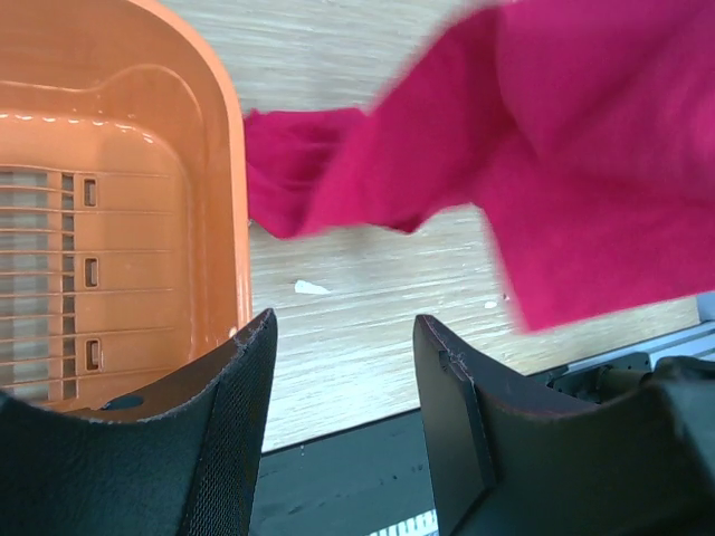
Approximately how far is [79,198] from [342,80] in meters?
0.284

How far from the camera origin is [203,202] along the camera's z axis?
1.055ft

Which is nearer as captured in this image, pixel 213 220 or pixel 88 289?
pixel 213 220

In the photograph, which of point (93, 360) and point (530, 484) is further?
point (93, 360)

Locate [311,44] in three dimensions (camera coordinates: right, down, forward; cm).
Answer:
(-5.0, -24.1, 46.4)

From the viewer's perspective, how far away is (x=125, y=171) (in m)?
0.356

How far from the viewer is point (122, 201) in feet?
1.162

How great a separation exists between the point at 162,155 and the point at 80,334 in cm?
15.7

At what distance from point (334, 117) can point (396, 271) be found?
17.2cm

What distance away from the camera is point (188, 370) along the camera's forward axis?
0.322ft

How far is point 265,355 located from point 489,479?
0.075m

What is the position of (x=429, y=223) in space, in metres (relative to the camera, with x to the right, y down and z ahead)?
(0.081, -0.053, 0.501)

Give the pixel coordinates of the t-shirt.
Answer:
(537, 145)

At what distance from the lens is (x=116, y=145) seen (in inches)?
13.94

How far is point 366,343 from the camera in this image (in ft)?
1.490

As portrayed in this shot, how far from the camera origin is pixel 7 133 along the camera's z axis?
0.326m

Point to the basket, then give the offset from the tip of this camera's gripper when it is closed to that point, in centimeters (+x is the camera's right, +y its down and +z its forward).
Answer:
(223,169), offset (-7.5, -7.7, 10.7)

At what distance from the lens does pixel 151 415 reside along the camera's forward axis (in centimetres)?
6.8

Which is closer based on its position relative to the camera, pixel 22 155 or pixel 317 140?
pixel 22 155
